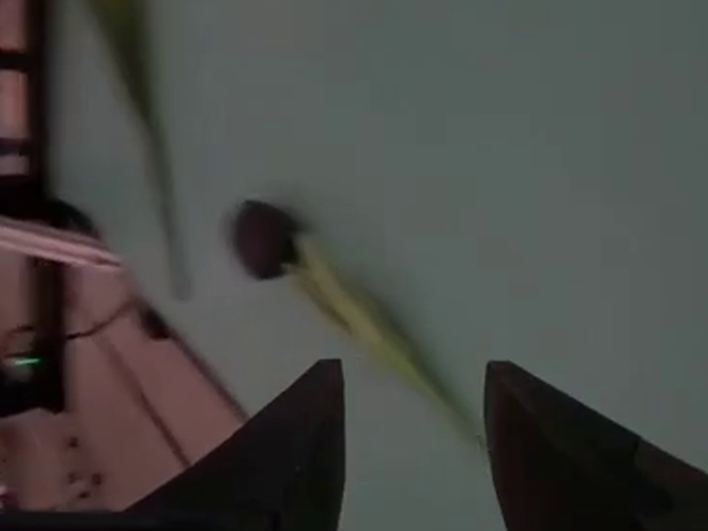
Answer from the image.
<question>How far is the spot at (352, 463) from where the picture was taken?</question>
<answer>33.6 cm</answer>
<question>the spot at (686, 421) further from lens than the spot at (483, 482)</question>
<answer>Nope</answer>
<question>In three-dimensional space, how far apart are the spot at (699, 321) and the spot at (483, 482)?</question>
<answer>12.2 cm</answer>
